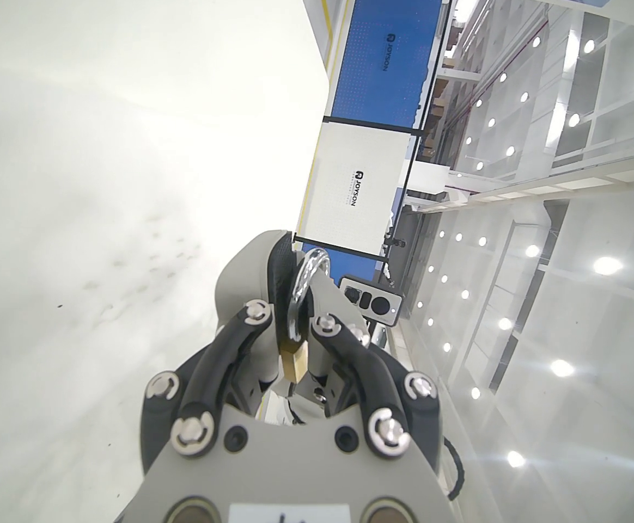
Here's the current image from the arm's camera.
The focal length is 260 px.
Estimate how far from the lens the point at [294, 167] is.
roughly 45.9 cm
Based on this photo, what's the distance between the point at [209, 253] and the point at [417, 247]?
roughly 693.8 cm
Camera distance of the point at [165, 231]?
roughly 19.1 cm
